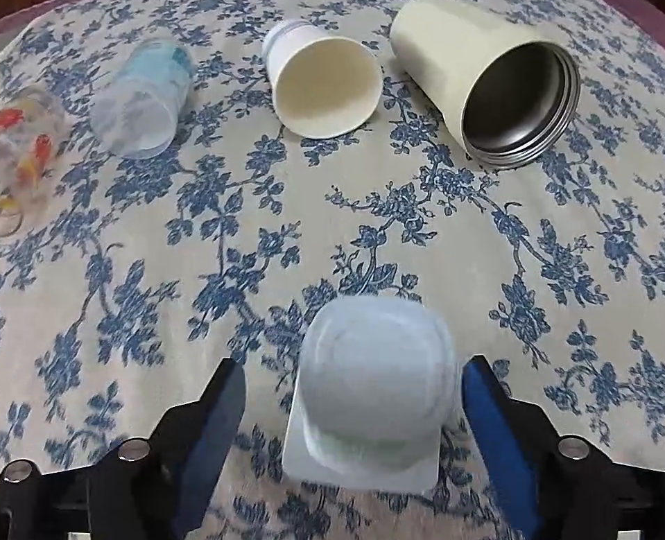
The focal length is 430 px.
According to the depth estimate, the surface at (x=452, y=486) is 152 millimeters from the camera.
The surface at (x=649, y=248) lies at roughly 220 millimeters from the camera.
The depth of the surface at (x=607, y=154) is 272 millimeters.
